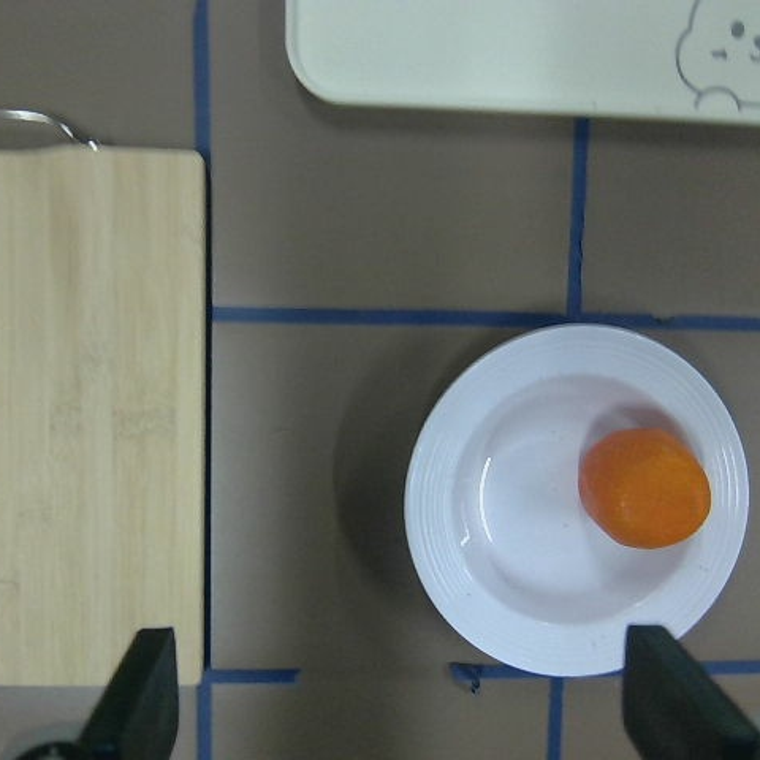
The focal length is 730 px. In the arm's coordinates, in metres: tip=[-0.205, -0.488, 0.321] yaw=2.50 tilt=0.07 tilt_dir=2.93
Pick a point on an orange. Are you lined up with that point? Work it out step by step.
Orange: pixel (643, 486)
Spot straight below the gripper: (324, 433)
Gap right in the picture ≈ 0.182 m
Gap up in the picture ≈ -0.025 m
Picture right, in the arm's axes = (cos(yaw), sin(yaw)) = (cos(2.50), sin(2.50)) = (-0.801, 0.598)
Picture up, in the arm's axes = (-sin(yaw), cos(yaw)) = (-0.598, -0.801)
Move = gap right * picture right + gap up * picture up = 0.182 * (-0.801, 0.598) + (-0.025) * (-0.598, -0.801) = (-0.131, 0.129) m
Goal = tip + move = (-0.205, -0.488) + (-0.131, 0.129) = (-0.336, -0.359) m
Length of the move = sqrt((-0.131)^2 + 0.129^2) = 0.184 m
Lined up (within 0.02 m)? 0.184 >= 0.02, so no
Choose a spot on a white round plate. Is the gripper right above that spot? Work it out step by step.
White round plate: pixel (513, 561)
Spot straight below the gripper: (324, 433)
Gap right in the picture ≈ 0.124 m
Gap up in the picture ≈ -0.088 m
Picture right, in the arm's axes = (cos(yaw), sin(yaw)) = (cos(2.50), sin(2.50)) = (-0.801, 0.598)
Picture up, in the arm's axes = (-sin(yaw), cos(yaw)) = (-0.598, -0.801)
Move = gap right * picture right + gap up * picture up = 0.124 * (-0.801, 0.598) + (-0.088) * (-0.598, -0.801) = (-0.047, 0.145) m
Goal = tip + move = (-0.205, -0.488) + (-0.047, 0.145) = (-0.252, -0.343) m
Length of the move = sqrt((-0.047)^2 + 0.145^2) = 0.152 m
Lined up (within 0.02 m)? 0.152 >= 0.02, so no
